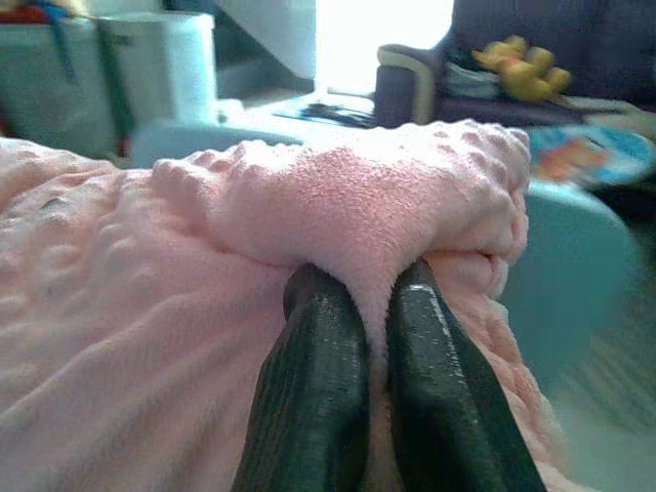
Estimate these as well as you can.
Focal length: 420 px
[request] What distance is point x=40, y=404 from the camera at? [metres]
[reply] The camera is 0.09 m from point x=40, y=404.
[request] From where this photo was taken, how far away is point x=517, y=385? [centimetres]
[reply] I'd say 11 cm.
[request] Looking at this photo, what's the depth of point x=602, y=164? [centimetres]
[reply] I'd estimate 106 cm.
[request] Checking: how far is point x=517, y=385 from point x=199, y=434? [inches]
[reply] The distance is about 3 in.
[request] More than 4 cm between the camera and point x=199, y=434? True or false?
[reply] True
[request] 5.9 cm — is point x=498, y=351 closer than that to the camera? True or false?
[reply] False
